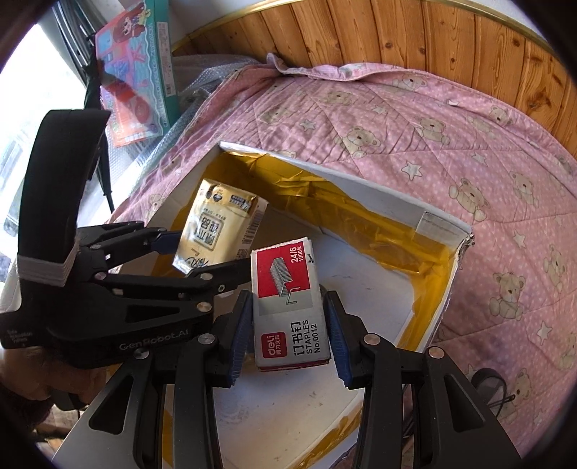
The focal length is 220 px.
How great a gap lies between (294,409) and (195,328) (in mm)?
165

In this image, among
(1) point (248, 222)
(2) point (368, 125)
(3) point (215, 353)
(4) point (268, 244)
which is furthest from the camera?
(2) point (368, 125)

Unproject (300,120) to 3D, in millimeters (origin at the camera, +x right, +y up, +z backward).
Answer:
(26, 202, -339)

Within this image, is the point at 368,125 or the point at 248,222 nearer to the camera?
the point at 248,222

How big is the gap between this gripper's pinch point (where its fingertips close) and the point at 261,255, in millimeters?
31

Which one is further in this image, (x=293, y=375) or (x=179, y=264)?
(x=293, y=375)

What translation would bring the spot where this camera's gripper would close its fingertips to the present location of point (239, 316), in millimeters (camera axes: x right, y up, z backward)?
(-22, 2, 35)

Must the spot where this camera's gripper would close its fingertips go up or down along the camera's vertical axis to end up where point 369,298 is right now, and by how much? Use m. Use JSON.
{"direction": "down", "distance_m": 0.022}

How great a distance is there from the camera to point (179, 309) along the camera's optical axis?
9.0 centimetres

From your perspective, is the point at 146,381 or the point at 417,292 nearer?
the point at 146,381

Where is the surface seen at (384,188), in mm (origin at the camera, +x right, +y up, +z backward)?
(59, 30, -121)

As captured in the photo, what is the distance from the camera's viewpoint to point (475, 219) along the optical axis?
19.2 cm

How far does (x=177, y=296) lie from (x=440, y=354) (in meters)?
0.125

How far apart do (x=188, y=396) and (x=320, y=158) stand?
30.4 cm

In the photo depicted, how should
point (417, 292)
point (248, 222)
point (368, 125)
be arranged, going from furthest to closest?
point (368, 125)
point (417, 292)
point (248, 222)

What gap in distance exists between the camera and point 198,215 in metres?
0.157

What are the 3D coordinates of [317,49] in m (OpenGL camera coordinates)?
(0.073, 0.428, -0.362)

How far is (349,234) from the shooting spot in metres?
0.202

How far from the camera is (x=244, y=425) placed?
0.181 metres

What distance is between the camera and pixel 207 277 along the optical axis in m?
0.120

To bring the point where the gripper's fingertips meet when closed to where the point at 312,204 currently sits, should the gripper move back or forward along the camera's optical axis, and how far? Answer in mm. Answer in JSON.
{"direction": "forward", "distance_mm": 67}

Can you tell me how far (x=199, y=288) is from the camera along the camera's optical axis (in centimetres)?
11.1

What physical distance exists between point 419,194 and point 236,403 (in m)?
0.324

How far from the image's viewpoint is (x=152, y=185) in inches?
17.10

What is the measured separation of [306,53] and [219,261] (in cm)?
52.3

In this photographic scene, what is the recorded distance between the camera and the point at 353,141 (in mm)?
290

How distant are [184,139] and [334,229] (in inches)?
17.58
